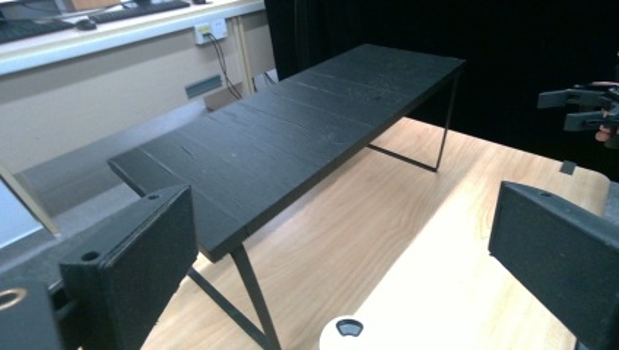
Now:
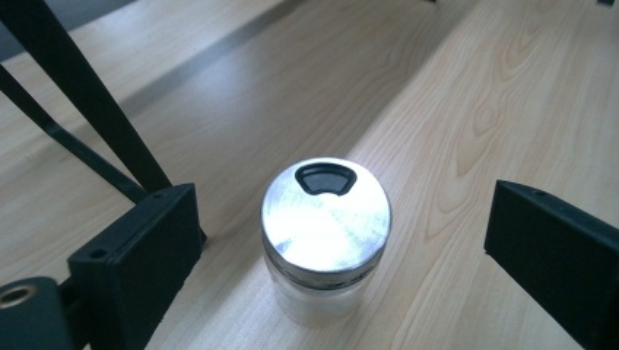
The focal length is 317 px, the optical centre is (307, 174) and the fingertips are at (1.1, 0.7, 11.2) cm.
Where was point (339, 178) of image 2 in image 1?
[356, 327]
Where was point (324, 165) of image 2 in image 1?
[350, 320]
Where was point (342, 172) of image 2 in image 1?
[358, 324]
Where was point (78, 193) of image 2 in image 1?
[204, 315]
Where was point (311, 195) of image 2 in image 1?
[342, 336]
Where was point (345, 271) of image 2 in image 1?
out of view
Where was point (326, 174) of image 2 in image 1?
[350, 324]
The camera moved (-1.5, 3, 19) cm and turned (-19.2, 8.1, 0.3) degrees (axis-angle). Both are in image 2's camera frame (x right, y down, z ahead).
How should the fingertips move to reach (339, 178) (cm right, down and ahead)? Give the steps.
Same point in image 1: (356, 327)
Lens distortion: small
With the camera's turn undone = (356, 327) rotated by (19.2, -8.1, -0.3) degrees = (308, 209)
Parallax in x = 308 - 339 = -31 px
Pixels from centre = 308 - 307 = 1 px
Depth = (focal length * move right - pixels from centre * move ahead) / parallax = (317 * (-1.5) - 1 * 19) / (-31) = (-475.5 - 19) / (-31) = -494.5 / (-31) = 16.0 cm
Right of the camera = (x - centre x) * depth / focal length = (339 - 307) * 16.0 / 317 = 1.6 cm
Down from the camera = (y - centre y) * depth / focal length = (178 - 174) * 16.0 / 317 = 0.2 cm
Offset = (right, down, depth) - fingertips = (1.6, 0.2, 16.0) - (1.1, 0.7, 11.2) = (0.5, -0.5, 4.8) cm
Would the fingertips close on that exact spot? no
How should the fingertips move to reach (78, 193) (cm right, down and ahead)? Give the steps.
Same point in image 1: (204, 315)
Lens distortion: small
With the camera's turn undone = (204, 315) rotated by (19.2, -8.1, -0.3) degrees = (163, 205)
Parallax in x = 163 - 78 = 85 px
Pixels from centre = 163 - 307 = -144 px
Depth = (focal length * move right - pixels from centre * move ahead) / parallax = (317 * (-1.5) - (-144) * 19) / 85 = (-475.5 - (-2736)) / 85 = 2260.5 / 85 = 26.6 cm
Right of the camera ~ -19.5 cm
Down from the camera ~ 1.6 cm
Offset = (right, down, depth) - fingertips = (-19.5, 1.6, 26.6) - (1.1, 0.7, 11.2) = (-20.6, 0.9, 15.4) cm
Would the fingertips close on that exact spot? no
